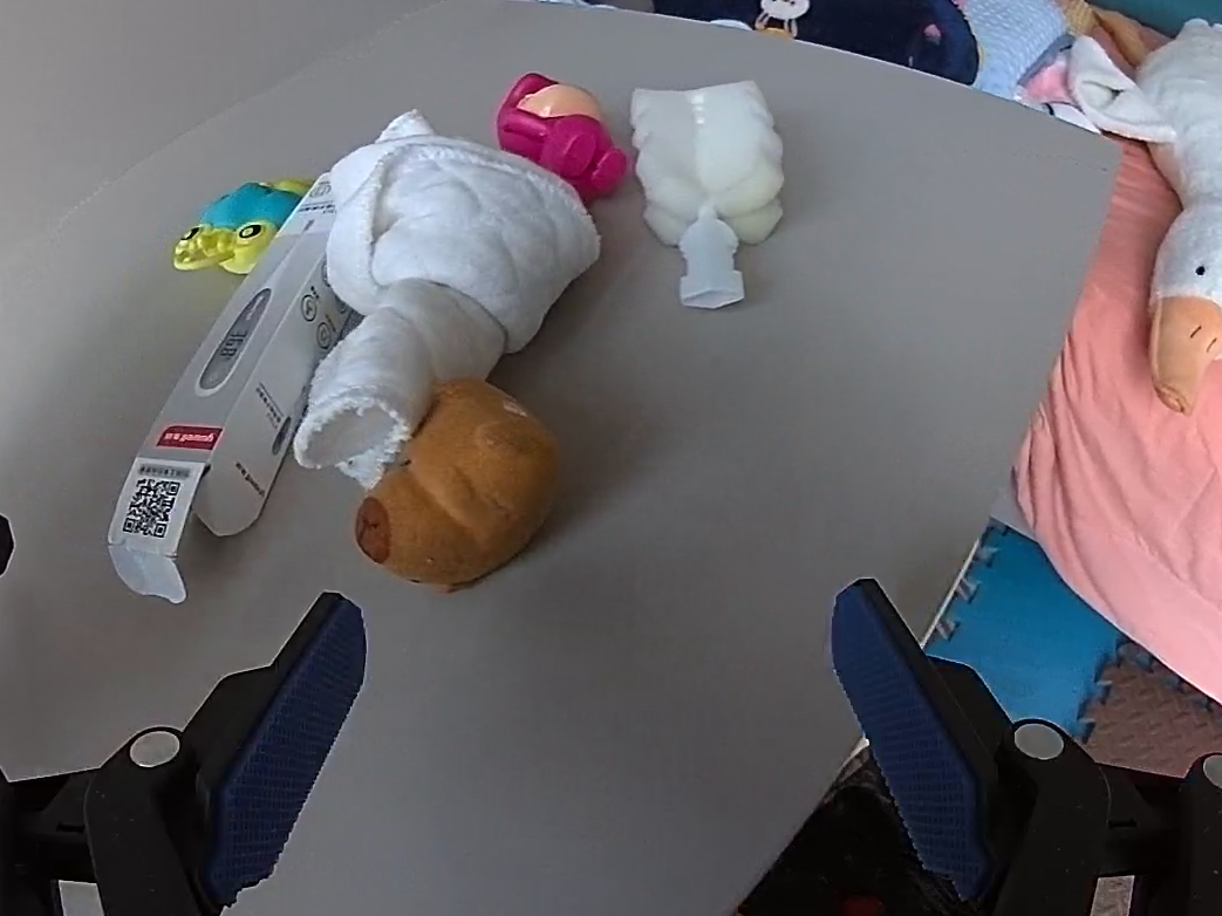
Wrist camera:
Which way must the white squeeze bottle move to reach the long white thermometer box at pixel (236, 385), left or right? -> left
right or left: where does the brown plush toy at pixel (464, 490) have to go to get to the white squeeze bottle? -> right
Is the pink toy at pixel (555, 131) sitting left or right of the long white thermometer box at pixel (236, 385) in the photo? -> right
